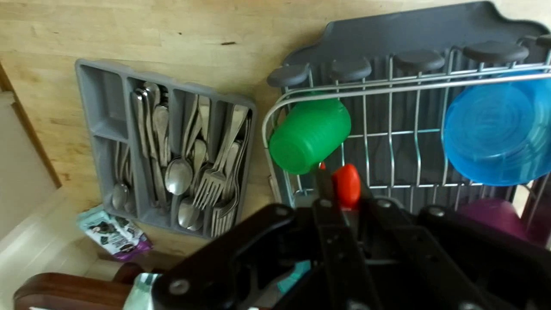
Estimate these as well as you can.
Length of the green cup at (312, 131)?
~10.4 centimetres.

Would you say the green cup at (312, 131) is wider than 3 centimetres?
Yes.

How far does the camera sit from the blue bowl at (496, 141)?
~36.6 centimetres.

